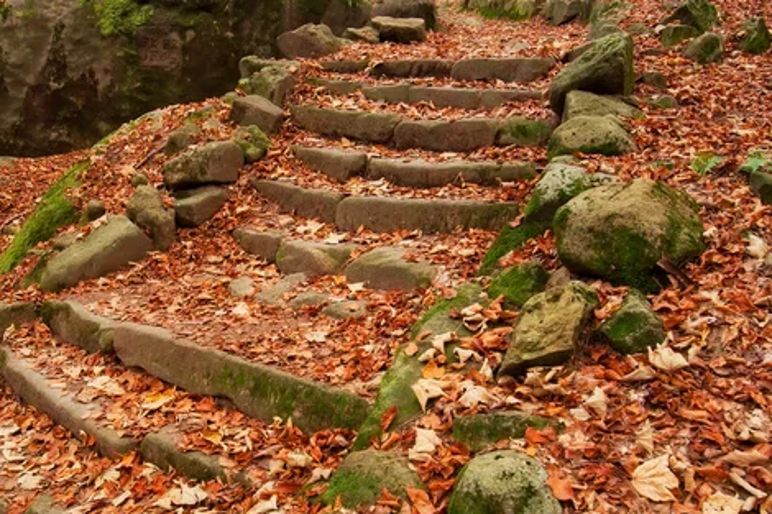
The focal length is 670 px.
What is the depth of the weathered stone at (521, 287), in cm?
402.3
